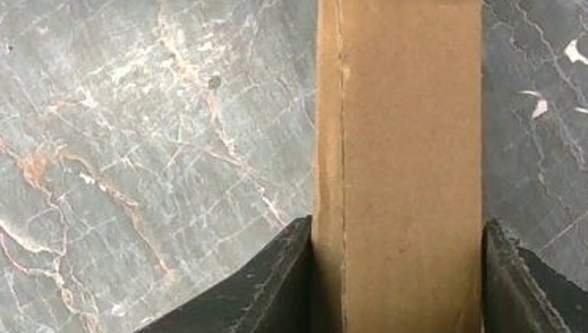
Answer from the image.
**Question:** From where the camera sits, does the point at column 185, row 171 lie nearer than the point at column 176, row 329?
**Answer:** No.

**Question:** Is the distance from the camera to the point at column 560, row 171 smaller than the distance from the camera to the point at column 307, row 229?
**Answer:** No.

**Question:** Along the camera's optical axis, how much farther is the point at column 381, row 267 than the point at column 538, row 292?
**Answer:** ~27 millimetres.

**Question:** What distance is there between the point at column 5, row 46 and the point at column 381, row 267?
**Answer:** ~220 millimetres.

